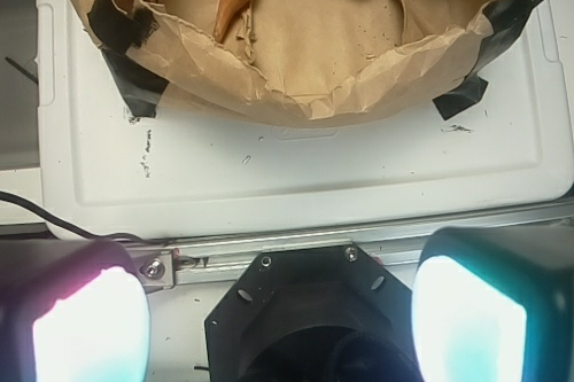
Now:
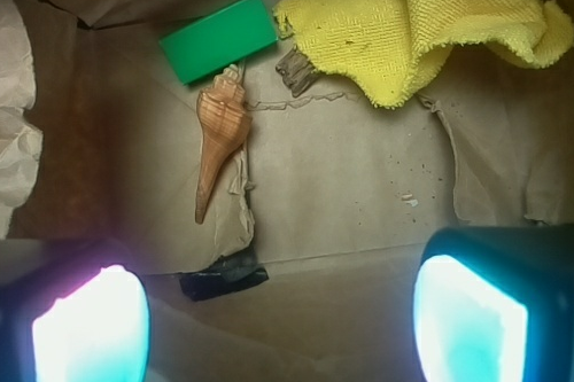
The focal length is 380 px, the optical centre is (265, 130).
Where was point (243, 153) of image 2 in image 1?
[249, 11]
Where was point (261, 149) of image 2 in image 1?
[262, 14]
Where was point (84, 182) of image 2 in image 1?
hidden
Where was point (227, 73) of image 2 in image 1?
out of view
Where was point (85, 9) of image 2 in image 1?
out of view
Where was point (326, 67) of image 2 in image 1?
out of view
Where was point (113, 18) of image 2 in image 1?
out of view
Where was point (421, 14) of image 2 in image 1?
out of view
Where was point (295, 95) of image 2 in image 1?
out of view
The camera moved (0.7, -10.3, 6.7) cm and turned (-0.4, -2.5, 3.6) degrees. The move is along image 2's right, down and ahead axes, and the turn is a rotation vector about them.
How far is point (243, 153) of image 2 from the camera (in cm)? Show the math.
In image 1: (249, 11)
Lens distortion: small
With the camera's turn undone = (249, 11) rotated by (0.4, 2.5, -3.6) degrees = (258, 9)
Shift in y = 9 - 153 = -144 px
Pixels from centre = 9 - 130 = -121 px
Depth = (focal length × move down - pixels from centre × move ahead) / shift = (380 × (-10.3) - (-121) × 6.7) / (-144) = (-3914 - (-810.7)) / (-144) = -3103.3 / (-144) = 21.6 cm
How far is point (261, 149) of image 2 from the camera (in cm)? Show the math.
In image 1: (262, 14)
Lens distortion: small
With the camera's turn undone = (262, 14) rotated by (0.4, 2.5, -3.6) degrees = (271, 11)
Shift in y = 11 - 149 = -138 px
Pixels from centre = 11 - 130 = -119 px
Depth = (focal length × move down - pixels from centre × move ahead) / shift = (380 × (-10.3) - (-119) × 6.7) / (-138) = (-3914 - (-797.3)) / (-138) = -3116.7 / (-138) = 22.6 cm
